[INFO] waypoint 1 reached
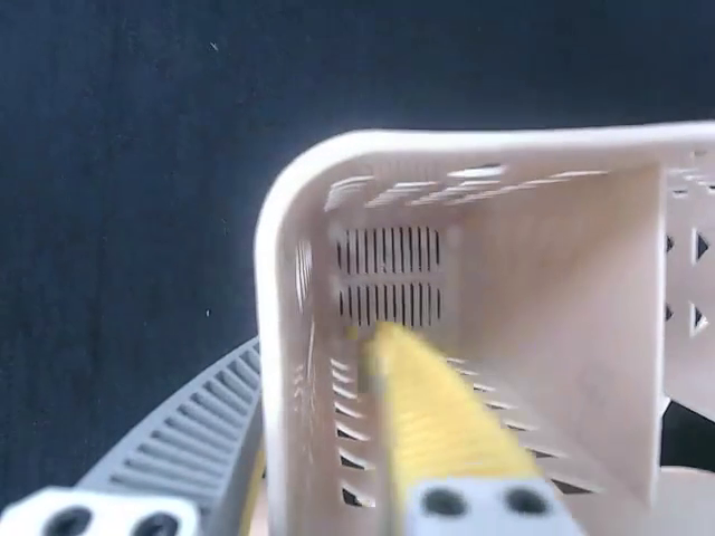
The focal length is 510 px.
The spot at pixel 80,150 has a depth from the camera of 22.4 centimeters.
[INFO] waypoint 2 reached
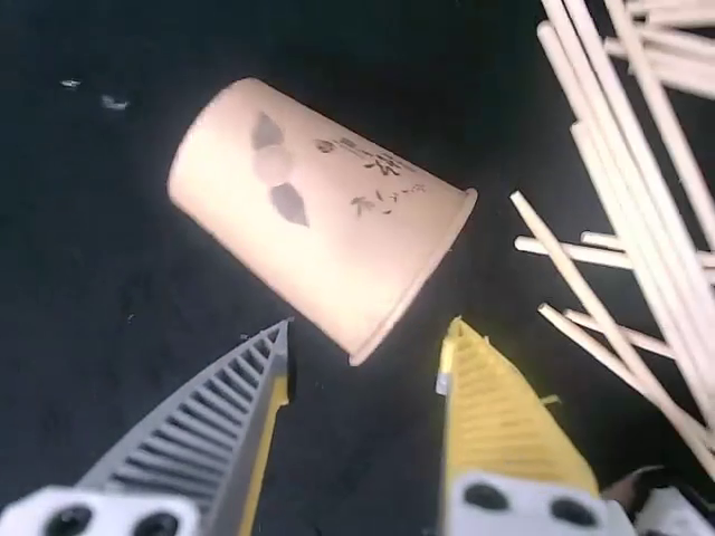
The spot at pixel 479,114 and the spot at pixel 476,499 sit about 15.1 centimeters from each other.
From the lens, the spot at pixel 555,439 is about 8.9 centimeters away.
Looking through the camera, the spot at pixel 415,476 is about 24.0 centimeters away.
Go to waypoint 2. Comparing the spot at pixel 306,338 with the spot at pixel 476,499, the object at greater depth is the spot at pixel 306,338.
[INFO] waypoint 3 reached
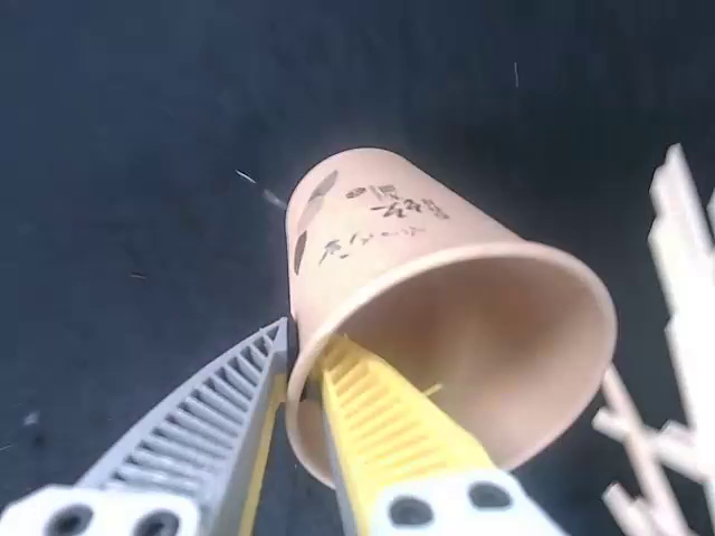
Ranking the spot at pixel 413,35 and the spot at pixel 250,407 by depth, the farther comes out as the spot at pixel 413,35.
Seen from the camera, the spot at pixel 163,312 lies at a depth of 28.4 centimeters.
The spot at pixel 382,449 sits 9.0 centimeters from the camera.
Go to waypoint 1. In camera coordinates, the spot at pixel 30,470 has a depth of 22.1 centimeters.
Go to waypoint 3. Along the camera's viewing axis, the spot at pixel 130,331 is 29.0 centimeters out.
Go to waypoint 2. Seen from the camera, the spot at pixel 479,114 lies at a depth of 19.4 centimeters.
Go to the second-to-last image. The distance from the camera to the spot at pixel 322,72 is 19.6 centimeters.
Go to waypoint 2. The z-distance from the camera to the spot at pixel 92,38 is 20.4 centimeters.
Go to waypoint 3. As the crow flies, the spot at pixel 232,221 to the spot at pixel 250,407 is 18.8 centimeters.
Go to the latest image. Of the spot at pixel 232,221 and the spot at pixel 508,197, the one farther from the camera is the spot at pixel 232,221.
